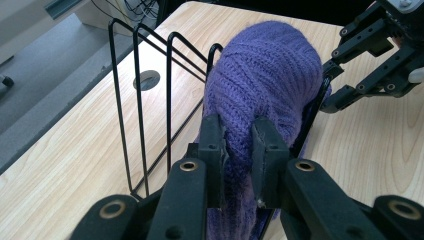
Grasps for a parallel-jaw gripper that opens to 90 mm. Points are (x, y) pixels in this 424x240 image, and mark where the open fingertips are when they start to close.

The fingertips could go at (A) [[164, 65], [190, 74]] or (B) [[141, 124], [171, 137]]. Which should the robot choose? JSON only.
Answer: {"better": "A", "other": "misses"}

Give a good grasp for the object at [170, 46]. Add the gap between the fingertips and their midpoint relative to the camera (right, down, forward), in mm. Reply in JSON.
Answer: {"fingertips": [[164, 61], [196, 70]], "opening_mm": 31, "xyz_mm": [-26, -43, 174]}

